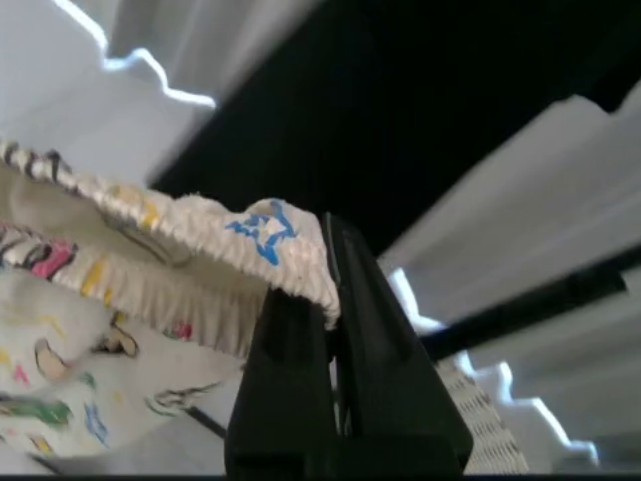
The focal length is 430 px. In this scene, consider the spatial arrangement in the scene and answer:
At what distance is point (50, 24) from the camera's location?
3.377ft

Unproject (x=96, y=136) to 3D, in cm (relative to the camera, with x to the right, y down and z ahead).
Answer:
(-53.1, -24.6, 97.8)

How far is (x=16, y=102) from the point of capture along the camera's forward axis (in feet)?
2.979

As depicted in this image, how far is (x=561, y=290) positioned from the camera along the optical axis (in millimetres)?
428

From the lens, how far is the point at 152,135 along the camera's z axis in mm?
1058

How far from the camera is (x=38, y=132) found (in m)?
0.905

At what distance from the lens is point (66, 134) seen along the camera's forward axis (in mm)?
942

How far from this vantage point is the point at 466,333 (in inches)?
19.92

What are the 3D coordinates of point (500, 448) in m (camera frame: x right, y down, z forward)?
(0.264, 0.308, 0.660)

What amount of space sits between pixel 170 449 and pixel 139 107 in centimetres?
80.6

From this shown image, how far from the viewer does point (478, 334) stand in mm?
495

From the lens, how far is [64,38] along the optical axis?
3.395 ft

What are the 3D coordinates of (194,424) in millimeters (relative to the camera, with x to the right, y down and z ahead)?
(-248, 360, 825)
